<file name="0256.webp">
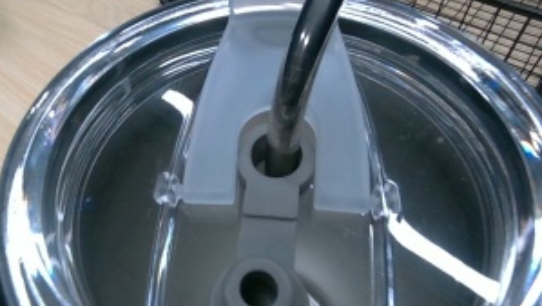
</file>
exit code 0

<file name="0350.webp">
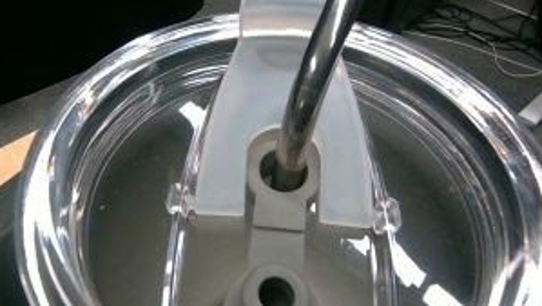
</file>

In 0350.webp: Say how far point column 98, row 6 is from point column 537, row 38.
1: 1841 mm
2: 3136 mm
1

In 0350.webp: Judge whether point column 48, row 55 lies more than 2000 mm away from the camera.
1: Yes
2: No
2

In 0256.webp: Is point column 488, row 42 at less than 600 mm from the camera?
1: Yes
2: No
1

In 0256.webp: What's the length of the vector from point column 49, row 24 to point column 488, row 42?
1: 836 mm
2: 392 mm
2

